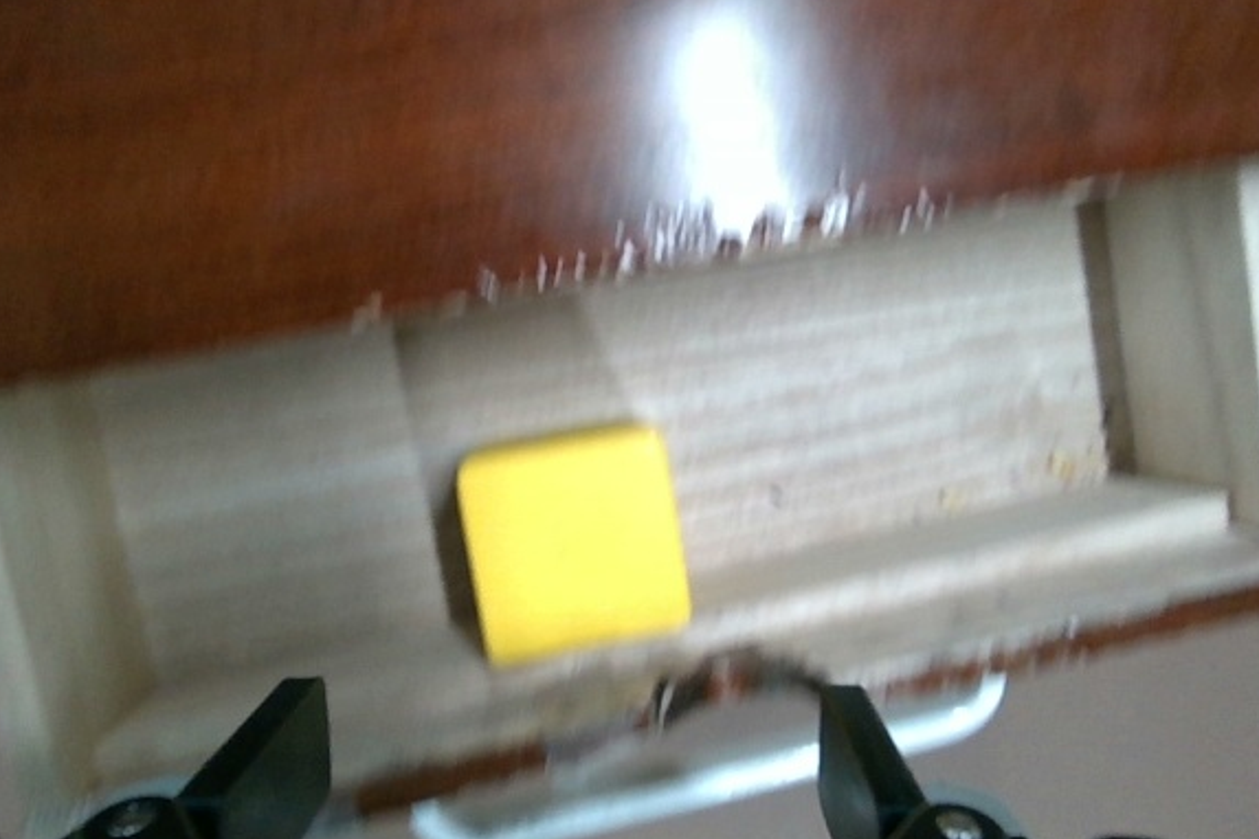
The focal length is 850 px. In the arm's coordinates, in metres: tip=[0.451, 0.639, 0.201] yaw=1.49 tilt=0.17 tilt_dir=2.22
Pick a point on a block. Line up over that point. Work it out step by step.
Block: at (572, 541)
Going straight down, the gripper lands at: (571, 647)
Gap right in the picture ≈ 0.001 m
Gap up in the picture ≈ 0.025 m
Picture right, in the arm's axes = (cos(yaw), sin(yaw)) = (cos(1.49), sin(1.49)) = (0.081, 0.997)
Picture up, in the arm's axes = (-sin(yaw), cos(yaw)) = (-0.997, 0.081)
Move = gap right × picture right + gap up × picture up = 0.001 × (0.081, 0.997) + 0.025 × (-0.997, 0.081) = (-0.025, 0.003) m
New position = tip + move = (0.451, 0.639) + (-0.025, 0.003) = (0.426, 0.642) m
Distance to move = √((-0.025)² + 0.003²) = 0.025 m
Lined up already (within 0.02 m)? 0.025 ≥ 0.02, so no
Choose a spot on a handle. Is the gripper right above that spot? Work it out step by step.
Handle: at (699, 791)
Going straight down, the gripper lands at: (571, 647)
Gap right in the picture ≈ 0.035 m
Gap up in the picture ≈ -0.047 m
Picture right, in the arm's axes = (cos(yaw), sin(yaw)) = (cos(1.49), sin(1.49)) = (0.081, 0.997)
Picture up, in the arm's axes = (-sin(yaw), cos(yaw)) = (-0.997, 0.081)
Move = gap right × picture right + gap up × picture up = 0.035 × (0.081, 0.997) + (-0.047) × (-0.997, 0.081) = (0.050, 0.031) m
New position = tip + move = (0.451, 0.639) + (0.050, 0.031) = (0.501, 0.670) m
Distance to move = √(0.050² + 0.031²) = 0.059 m
Lined up (within 0.02 m)? 0.059 ≥ 0.02, so no
